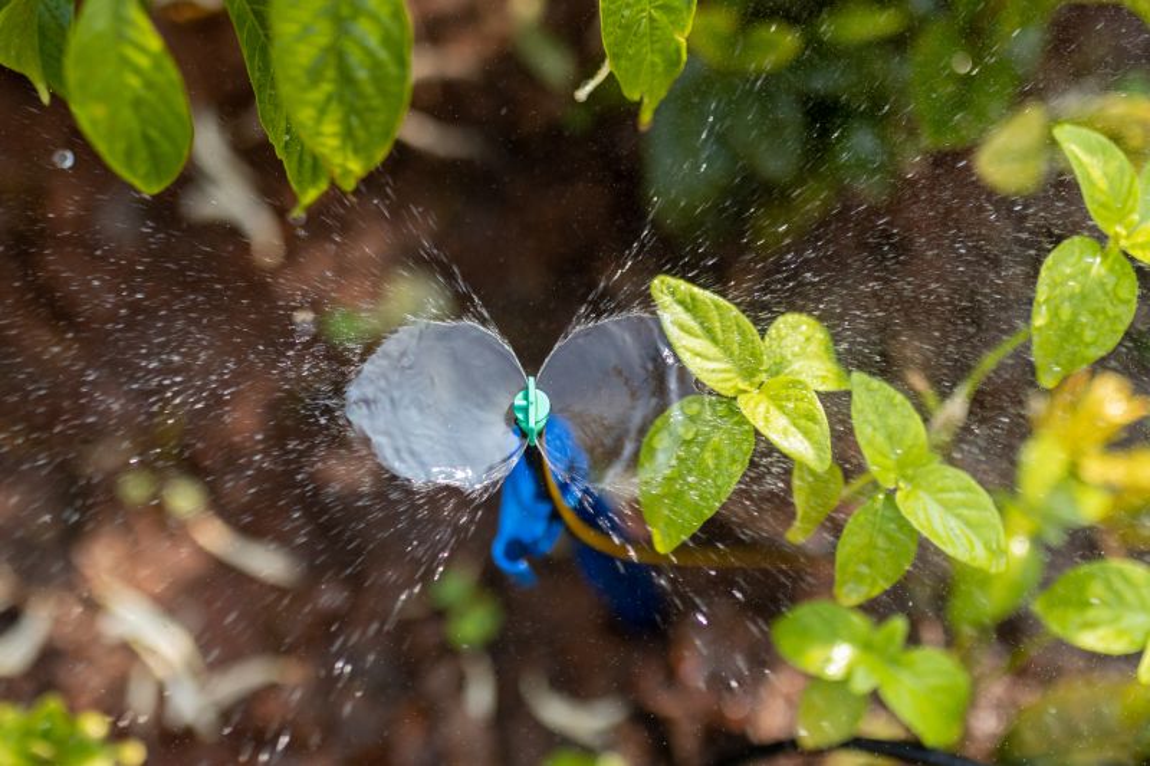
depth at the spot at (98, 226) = 16.0 in.
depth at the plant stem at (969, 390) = 15.7 in.
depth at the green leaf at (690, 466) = 11.7 in.
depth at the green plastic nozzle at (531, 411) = 15.7 in.
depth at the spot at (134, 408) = 16.2 in.
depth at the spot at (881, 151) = 16.1 in.
